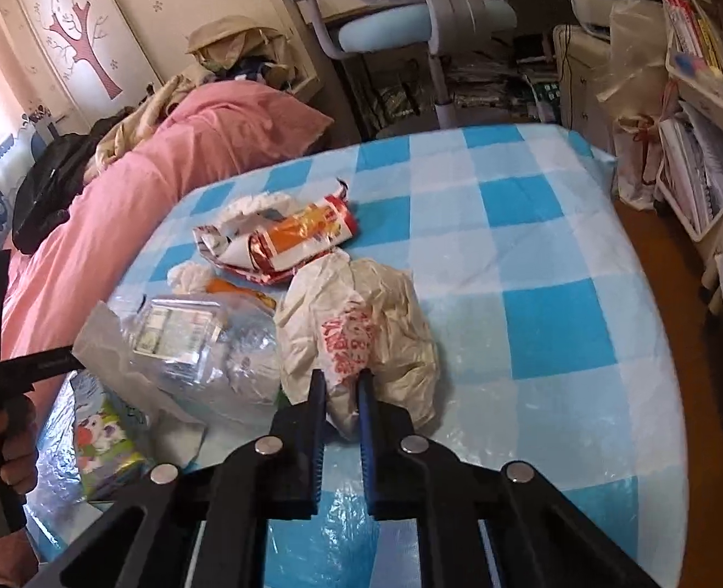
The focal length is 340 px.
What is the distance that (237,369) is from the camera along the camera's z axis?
5.28 inches

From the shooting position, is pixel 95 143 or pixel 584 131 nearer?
pixel 95 143

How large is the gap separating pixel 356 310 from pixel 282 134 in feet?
2.139

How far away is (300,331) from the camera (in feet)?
0.419

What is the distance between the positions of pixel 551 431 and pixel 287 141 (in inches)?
27.68

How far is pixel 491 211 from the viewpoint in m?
0.222

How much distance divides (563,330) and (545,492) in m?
0.114

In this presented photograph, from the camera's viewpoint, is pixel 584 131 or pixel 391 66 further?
pixel 391 66

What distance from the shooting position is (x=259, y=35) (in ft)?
2.540

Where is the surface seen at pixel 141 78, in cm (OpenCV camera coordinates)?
(-90.8, -92.0, 97.8)

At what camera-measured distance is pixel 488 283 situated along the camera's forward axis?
18.6cm

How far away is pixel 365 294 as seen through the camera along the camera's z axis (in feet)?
0.428

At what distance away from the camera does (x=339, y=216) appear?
0.808 ft

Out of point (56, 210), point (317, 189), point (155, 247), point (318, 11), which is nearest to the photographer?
point (317, 189)

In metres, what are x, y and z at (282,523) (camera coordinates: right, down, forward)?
(-0.036, 0.109, 0.130)

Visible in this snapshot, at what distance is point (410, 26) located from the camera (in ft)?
1.449

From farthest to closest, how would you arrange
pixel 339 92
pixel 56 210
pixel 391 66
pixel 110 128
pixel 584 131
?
pixel 391 66 > pixel 339 92 > pixel 584 131 > pixel 110 128 > pixel 56 210

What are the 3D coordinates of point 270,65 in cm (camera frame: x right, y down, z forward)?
(-21.2, -55.9, 66.6)

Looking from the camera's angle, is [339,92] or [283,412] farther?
[339,92]

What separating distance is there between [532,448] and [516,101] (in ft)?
4.749

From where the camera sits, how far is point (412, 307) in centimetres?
14.0

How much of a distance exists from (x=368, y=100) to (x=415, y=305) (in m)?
1.391

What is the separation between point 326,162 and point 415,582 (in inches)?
14.47
